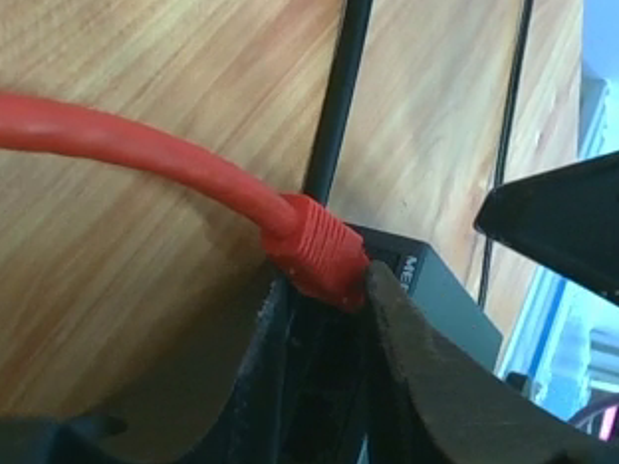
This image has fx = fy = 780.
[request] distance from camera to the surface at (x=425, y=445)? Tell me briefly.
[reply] Along the camera's viewing axis, the surface at (x=425, y=445) is 67 mm out.
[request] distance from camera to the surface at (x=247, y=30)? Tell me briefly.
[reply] Along the camera's viewing axis, the surface at (x=247, y=30) is 127 mm out.
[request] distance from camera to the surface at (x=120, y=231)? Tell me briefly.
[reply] Along the camera's viewing axis, the surface at (x=120, y=231) is 111 mm out.
